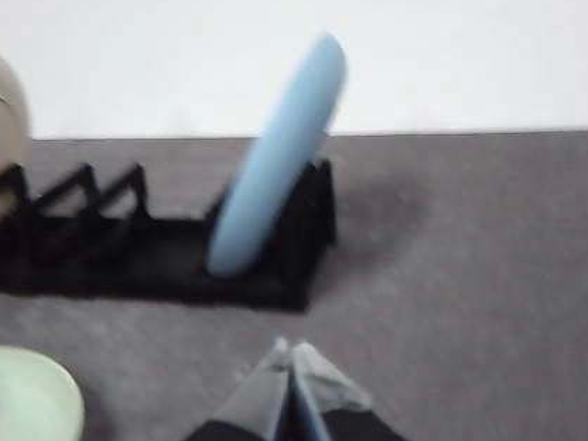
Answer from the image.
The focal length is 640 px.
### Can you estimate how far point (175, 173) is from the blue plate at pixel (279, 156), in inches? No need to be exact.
approximately 15in

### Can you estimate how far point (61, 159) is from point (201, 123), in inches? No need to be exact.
approximately 7in

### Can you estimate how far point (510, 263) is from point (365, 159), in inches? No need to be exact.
approximately 11in

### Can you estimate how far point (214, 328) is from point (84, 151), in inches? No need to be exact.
approximately 19in

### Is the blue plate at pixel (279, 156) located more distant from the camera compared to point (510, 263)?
nope

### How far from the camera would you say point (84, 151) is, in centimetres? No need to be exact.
approximately 85cm

